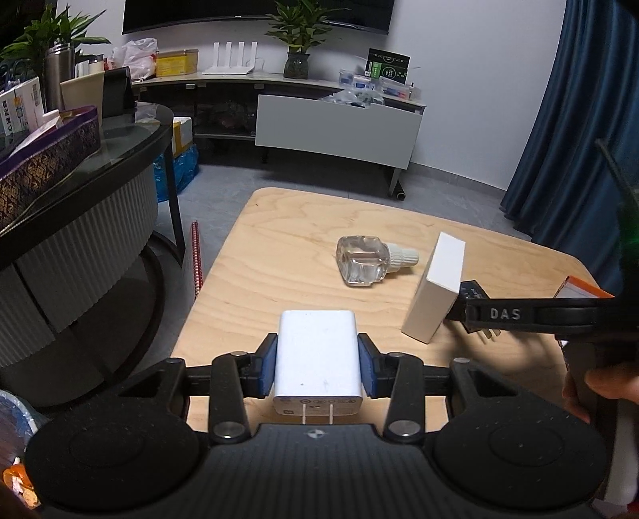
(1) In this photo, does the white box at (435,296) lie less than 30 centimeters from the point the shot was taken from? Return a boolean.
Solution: true
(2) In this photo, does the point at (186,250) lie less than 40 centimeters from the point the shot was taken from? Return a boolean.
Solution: false
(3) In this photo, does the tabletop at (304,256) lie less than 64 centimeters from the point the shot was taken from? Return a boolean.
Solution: true
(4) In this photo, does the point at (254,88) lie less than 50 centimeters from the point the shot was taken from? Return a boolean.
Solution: false
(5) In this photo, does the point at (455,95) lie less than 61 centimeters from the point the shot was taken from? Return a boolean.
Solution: false
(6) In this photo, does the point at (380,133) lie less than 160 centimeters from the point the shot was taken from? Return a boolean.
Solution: true
